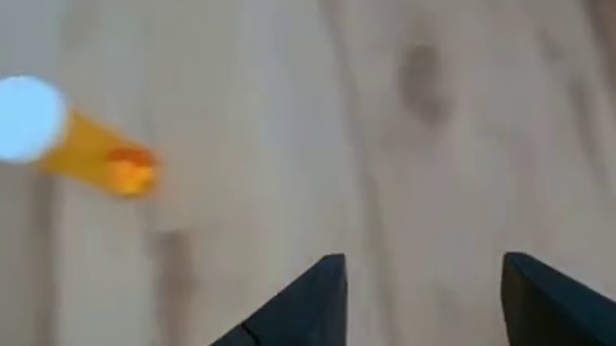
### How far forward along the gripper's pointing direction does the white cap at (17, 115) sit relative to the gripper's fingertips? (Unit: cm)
Approximately 6.3 centimeters.

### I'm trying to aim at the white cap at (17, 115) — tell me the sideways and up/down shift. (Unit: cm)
12.0 centimeters to the left, then 1.7 centimeters up.

